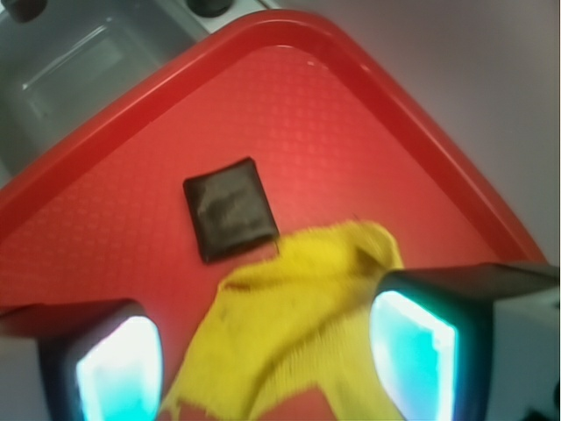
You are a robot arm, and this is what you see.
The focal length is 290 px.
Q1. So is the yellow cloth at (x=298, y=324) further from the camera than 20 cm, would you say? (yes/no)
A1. No.

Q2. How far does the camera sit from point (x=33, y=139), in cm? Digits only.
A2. 20.6

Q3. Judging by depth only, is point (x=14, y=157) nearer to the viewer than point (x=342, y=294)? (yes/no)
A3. No.

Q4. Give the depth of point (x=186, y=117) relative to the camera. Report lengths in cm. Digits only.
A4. 18.3

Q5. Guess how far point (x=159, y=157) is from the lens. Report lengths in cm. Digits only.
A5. 17.7

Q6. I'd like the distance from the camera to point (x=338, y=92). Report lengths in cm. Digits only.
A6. 19.3

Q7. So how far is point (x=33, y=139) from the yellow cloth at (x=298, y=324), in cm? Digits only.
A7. 23.1

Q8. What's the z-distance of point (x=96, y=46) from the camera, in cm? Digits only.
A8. 22.0

